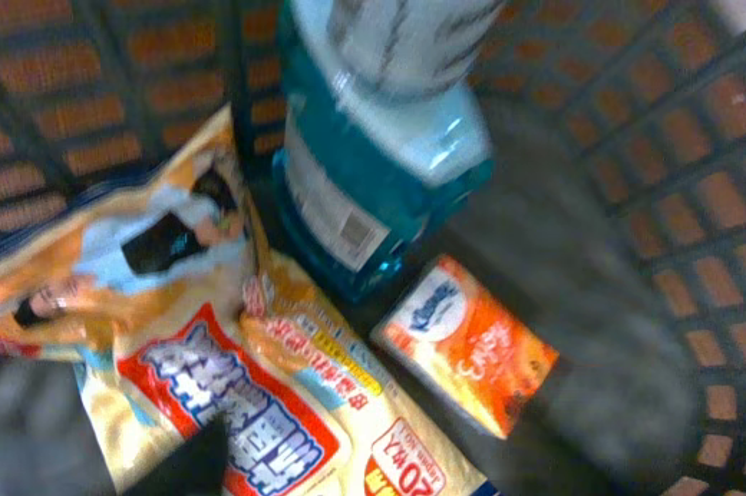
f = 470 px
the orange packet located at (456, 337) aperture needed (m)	0.050
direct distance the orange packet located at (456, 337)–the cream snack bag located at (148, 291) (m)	0.127
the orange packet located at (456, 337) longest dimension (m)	0.074
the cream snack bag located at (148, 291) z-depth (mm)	160
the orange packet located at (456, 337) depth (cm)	20.9
